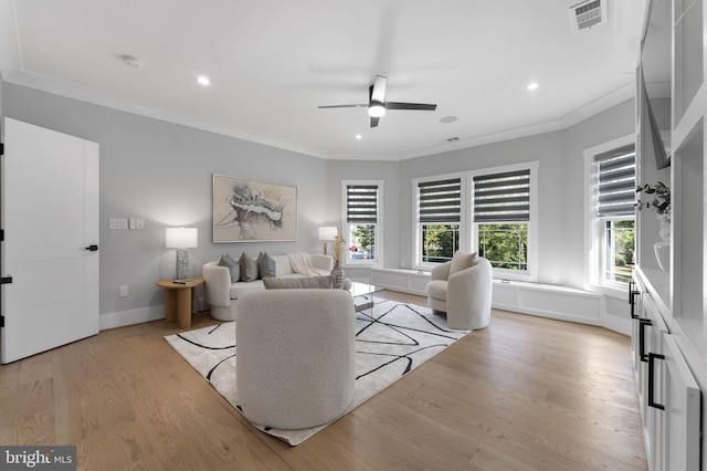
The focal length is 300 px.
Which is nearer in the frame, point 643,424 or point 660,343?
point 660,343

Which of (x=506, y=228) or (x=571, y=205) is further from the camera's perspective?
(x=506, y=228)

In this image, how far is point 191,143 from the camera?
4.43m

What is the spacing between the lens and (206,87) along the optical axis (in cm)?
347

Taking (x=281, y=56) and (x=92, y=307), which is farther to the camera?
(x=92, y=307)

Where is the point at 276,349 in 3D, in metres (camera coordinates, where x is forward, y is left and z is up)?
(1.77, 0.46, -0.69)

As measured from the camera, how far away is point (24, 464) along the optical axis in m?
1.58

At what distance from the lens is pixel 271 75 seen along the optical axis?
319 cm

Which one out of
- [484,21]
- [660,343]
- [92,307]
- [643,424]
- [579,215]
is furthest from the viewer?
[579,215]

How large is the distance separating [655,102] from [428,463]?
2.39 m

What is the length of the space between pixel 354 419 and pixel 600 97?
4.57 meters

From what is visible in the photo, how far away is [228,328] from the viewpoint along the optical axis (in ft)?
12.2

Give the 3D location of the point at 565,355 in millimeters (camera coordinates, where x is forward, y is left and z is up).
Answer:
(2979, -2130, -1207)

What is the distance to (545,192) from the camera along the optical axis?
15.2ft

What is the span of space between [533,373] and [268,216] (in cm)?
445

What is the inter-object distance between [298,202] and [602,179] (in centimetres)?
483

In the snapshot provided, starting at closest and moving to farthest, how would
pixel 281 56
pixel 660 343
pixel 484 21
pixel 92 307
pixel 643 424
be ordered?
1. pixel 660 343
2. pixel 643 424
3. pixel 484 21
4. pixel 281 56
5. pixel 92 307

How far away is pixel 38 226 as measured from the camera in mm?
2959

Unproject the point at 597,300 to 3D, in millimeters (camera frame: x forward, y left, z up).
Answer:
(3846, -3167, -840)

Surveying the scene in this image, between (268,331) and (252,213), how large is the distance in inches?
147

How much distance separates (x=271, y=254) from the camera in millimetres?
5449

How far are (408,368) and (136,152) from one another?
14.0 ft

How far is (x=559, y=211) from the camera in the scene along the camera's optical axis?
176 inches
